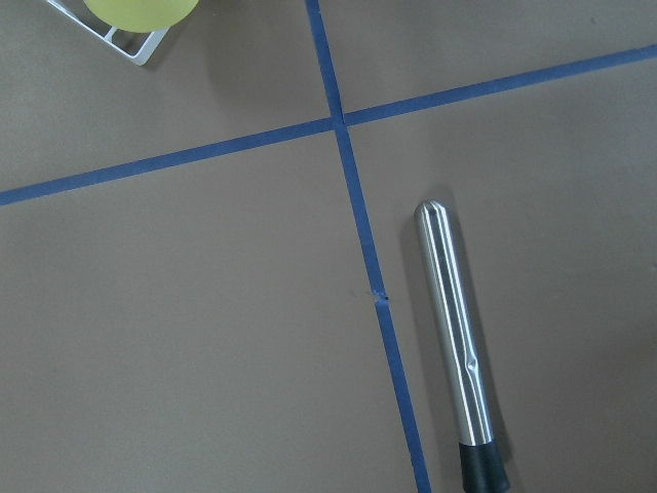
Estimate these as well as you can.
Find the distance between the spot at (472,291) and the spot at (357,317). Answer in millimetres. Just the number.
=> 88
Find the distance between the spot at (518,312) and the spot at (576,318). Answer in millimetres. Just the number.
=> 43
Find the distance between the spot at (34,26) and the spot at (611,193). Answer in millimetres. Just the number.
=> 457
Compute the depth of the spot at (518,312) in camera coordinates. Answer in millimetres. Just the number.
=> 358
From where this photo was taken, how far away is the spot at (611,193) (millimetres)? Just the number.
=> 359
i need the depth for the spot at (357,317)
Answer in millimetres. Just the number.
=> 358
